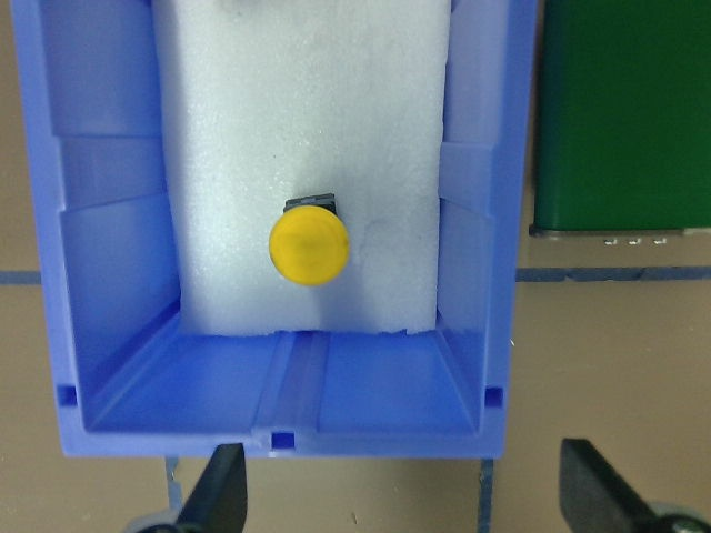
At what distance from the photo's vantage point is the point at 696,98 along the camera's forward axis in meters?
0.273

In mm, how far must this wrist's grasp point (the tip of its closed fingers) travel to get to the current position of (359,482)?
264

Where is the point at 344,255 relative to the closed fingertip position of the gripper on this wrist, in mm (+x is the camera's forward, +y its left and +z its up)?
(92, 19, 64)

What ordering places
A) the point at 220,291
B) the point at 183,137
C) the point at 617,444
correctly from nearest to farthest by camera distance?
the point at 183,137, the point at 220,291, the point at 617,444

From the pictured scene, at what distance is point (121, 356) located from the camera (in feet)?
0.901

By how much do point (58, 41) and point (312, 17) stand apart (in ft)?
0.458

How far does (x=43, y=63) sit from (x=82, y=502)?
33.9 cm

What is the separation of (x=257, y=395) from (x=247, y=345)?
0.216 ft

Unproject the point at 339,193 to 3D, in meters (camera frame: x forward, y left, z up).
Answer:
(0.324, 0.012, 0.047)

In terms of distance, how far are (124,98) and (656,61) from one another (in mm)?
281

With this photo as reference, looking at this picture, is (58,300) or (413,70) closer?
(58,300)

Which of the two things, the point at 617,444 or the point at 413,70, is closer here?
the point at 413,70

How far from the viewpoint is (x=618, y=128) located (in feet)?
0.900

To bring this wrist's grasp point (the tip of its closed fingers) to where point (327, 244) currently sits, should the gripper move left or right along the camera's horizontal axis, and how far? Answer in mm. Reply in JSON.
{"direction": "left", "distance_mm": 28}

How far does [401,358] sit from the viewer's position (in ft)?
1.033

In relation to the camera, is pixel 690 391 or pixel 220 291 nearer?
pixel 220 291

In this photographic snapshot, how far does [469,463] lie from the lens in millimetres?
399

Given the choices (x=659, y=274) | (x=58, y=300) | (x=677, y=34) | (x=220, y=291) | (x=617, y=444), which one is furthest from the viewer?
(x=617, y=444)

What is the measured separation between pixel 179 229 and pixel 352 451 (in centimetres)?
18.1

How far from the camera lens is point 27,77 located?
0.685ft

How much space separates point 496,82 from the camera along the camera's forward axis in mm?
209

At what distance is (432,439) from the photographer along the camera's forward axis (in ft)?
0.783

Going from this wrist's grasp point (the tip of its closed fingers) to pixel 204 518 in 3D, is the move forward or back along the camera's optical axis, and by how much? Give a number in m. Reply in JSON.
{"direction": "back", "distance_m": 0.049}

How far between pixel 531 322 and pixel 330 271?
0.188 meters

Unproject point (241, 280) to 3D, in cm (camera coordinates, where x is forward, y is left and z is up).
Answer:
(33.8, 7.7, -0.8)

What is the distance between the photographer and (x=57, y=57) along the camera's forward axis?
0.219 m

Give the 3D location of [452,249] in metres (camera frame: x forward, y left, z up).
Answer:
(0.289, -0.053, 0.011)
